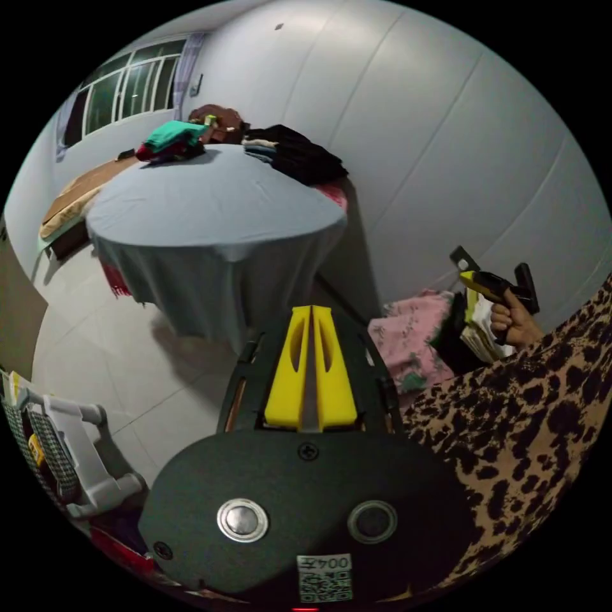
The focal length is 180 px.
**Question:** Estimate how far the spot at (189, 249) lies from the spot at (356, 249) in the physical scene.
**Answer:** 1.067 metres.

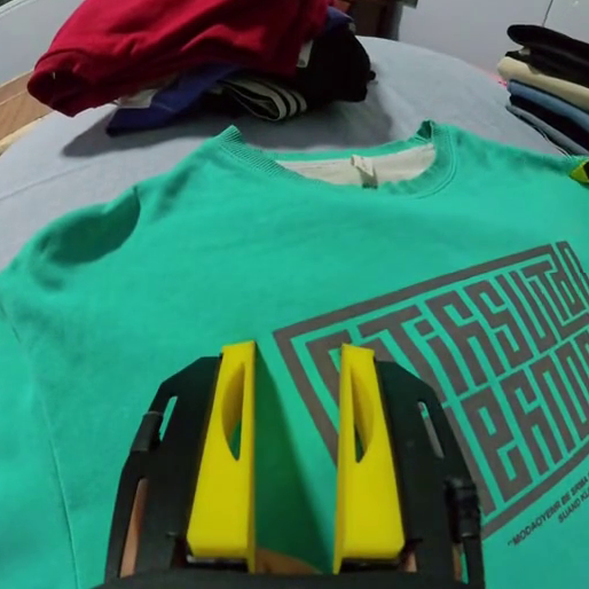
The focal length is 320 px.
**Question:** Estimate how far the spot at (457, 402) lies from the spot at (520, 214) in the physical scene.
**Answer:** 0.212 metres.

